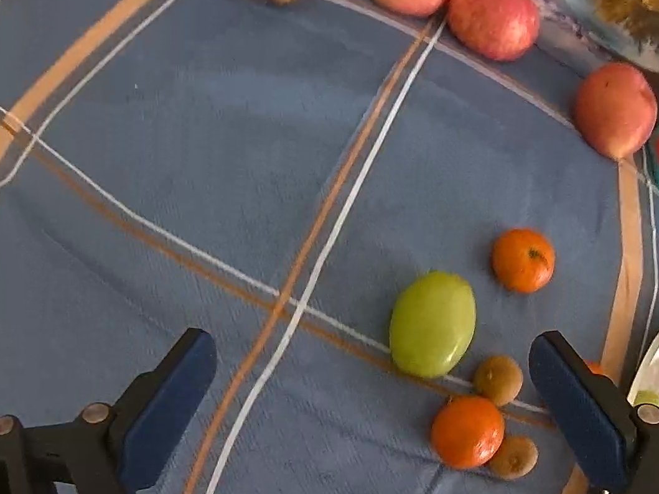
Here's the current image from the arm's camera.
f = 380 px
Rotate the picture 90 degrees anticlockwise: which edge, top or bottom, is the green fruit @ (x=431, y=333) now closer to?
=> top
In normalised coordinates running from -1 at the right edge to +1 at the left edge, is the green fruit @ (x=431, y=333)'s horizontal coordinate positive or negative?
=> negative
